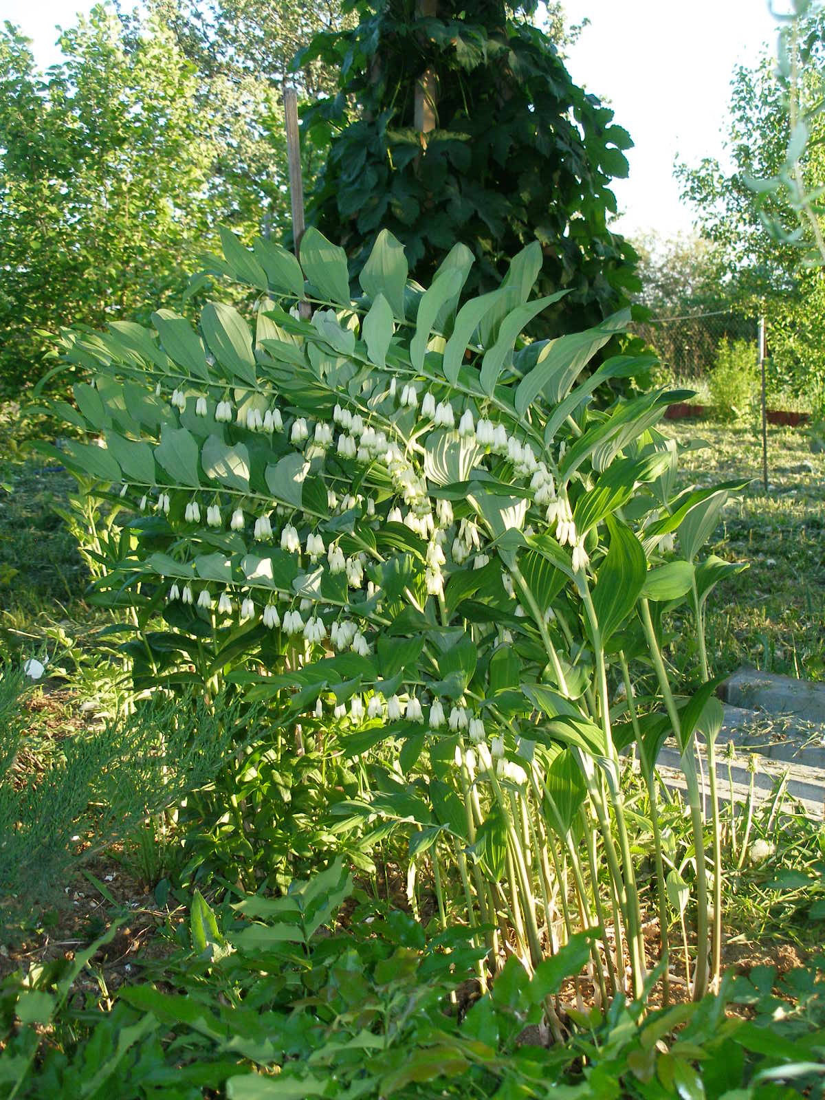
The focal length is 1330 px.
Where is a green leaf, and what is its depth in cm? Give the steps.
Pixel: (619, 580)
Edge pixels: (603, 645), (628, 527)
Apparent size = sqrt((628 - 603)^2 + (645 - 527)^2) = 121 px
Real size: about 14.0 cm
Depth = focal length * real size / apparent size = 1330 * 14.0 / 121 = 153.9 cm
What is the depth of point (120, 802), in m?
1.760
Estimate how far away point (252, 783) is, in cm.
195.5
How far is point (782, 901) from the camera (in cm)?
195.8
